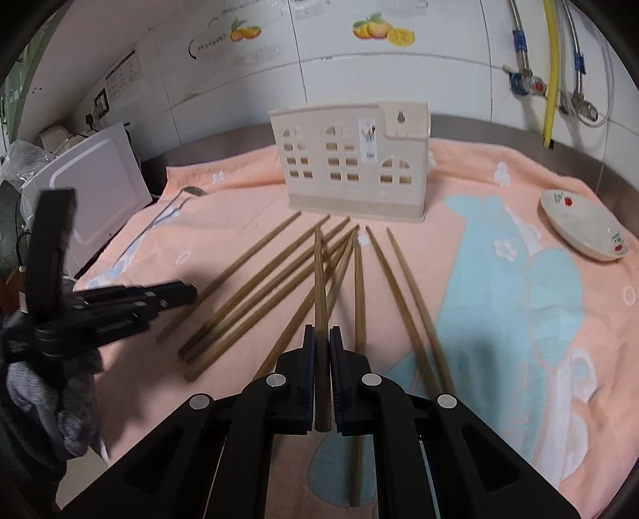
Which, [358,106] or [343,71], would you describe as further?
[343,71]

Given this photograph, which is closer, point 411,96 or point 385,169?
point 385,169

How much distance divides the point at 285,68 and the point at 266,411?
0.48m

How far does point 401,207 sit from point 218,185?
1.185ft

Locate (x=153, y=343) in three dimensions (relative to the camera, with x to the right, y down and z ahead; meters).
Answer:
(-0.162, 0.071, 0.194)

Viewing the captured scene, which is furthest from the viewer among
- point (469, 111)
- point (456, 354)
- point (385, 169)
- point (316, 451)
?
point (469, 111)

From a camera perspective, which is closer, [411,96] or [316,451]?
[316,451]

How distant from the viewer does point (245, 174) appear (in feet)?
1.42

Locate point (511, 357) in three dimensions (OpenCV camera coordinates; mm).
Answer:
(146, 65, 135)

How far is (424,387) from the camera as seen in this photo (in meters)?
0.14

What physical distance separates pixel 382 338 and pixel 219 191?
1.365ft

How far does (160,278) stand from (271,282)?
0.534 feet

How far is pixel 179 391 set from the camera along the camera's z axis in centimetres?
15.7

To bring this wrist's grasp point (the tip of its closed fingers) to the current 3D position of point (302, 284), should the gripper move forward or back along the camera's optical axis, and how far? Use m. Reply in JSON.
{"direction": "forward", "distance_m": 0.100}

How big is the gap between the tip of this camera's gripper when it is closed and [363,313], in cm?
7.1

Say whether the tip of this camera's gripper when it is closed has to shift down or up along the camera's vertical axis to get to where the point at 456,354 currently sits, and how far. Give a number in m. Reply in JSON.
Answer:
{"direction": "down", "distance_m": 0.024}

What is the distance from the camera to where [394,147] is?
9.00 inches

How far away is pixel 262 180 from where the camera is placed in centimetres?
42.3

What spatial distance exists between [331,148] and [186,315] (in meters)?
0.24

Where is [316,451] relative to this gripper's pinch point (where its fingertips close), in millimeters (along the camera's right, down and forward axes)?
(-3, 73, -9)

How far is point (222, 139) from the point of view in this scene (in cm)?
42.1

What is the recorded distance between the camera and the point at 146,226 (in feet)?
1.22

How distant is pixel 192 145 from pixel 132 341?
43.9cm

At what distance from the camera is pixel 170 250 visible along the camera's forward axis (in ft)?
1.04

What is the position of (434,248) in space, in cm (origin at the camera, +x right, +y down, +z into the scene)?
(12.4, -2.4, 24.1)

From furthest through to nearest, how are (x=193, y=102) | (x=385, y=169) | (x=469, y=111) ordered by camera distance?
(x=193, y=102) → (x=469, y=111) → (x=385, y=169)

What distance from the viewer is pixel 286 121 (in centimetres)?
25.6
